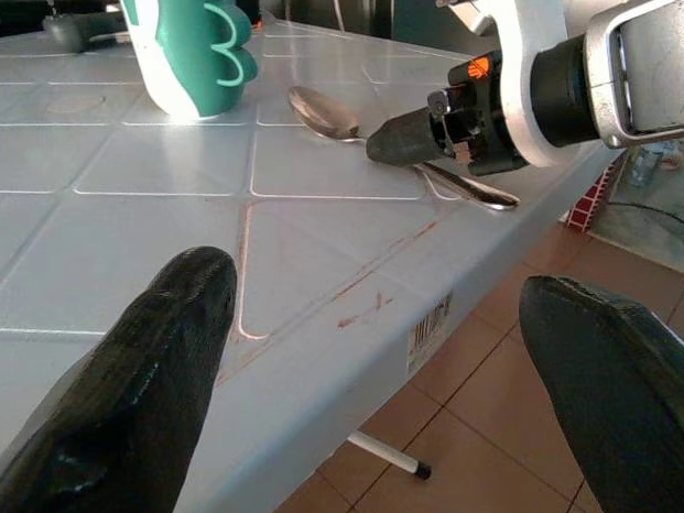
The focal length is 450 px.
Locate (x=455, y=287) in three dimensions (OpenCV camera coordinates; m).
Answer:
(0.052, 0.014, 0.204)

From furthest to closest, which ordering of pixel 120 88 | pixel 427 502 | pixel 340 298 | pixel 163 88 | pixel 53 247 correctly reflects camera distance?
pixel 427 502 → pixel 120 88 → pixel 163 88 → pixel 53 247 → pixel 340 298

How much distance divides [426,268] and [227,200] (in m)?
0.122

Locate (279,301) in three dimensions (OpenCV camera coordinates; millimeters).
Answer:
(-27, 19, 191)

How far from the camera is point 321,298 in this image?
192 mm

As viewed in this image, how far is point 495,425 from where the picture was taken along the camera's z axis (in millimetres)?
921

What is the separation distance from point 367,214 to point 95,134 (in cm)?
23.6

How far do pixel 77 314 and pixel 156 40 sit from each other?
8.40 inches

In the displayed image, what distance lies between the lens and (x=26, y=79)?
1.526 feet

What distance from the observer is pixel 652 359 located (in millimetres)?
64

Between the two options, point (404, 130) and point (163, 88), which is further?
point (163, 88)

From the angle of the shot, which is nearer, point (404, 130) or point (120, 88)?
point (404, 130)

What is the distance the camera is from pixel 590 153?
0.291 metres

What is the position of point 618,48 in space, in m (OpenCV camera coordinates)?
(0.105, -0.079, 0.165)

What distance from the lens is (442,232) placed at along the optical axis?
0.747ft

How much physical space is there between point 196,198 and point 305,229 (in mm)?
74

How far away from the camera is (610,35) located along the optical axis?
0.165 metres

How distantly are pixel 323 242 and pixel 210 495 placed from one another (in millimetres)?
124

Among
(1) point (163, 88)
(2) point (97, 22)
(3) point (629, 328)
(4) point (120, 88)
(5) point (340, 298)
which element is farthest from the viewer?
(2) point (97, 22)

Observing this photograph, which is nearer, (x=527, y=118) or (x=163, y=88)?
(x=527, y=118)

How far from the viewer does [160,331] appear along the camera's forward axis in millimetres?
67

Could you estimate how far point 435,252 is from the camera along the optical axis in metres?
0.215

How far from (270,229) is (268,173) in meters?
0.063
